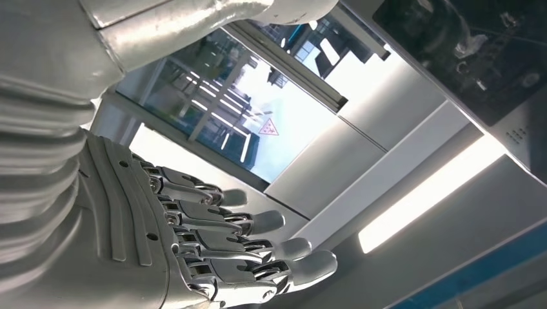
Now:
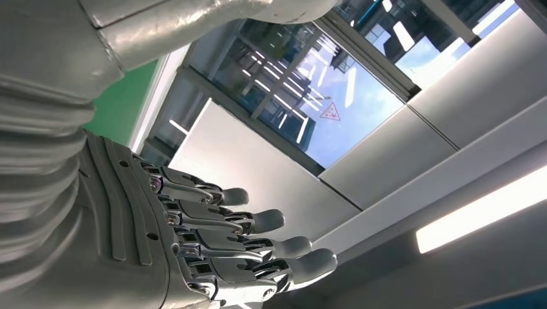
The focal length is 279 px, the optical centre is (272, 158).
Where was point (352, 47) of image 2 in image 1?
[281, 65]
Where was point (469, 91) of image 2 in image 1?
[388, 98]
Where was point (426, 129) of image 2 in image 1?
[356, 136]
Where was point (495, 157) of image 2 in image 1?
[417, 155]
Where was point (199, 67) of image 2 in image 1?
[128, 92]
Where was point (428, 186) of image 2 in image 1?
[365, 188]
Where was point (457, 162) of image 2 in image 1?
[387, 163]
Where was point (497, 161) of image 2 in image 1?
[418, 159]
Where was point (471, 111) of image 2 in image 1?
[392, 116]
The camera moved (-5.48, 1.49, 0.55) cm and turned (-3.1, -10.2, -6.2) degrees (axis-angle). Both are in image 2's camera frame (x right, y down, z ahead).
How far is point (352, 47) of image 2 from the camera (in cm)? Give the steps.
Same point in image 1: (281, 65)
Lens distortion: small
With the camera's turn undone = (281, 65) rotated by (3.1, 10.2, 6.2) degrees = (344, 50)
Shift in x = 344 − 352 = -8 px, too small to triangulate
Depth by eye ≈ 187.0 cm
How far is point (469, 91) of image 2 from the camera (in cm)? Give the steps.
Same point in image 1: (388, 98)
Lens distortion: small
With the camera's turn undone = (388, 98) rotated by (3.1, 10.2, 6.2) degrees = (461, 92)
Shift in x = 461 − 469 = -8 px, too small to triangulate
Depth by eye ≈ 173.1 cm
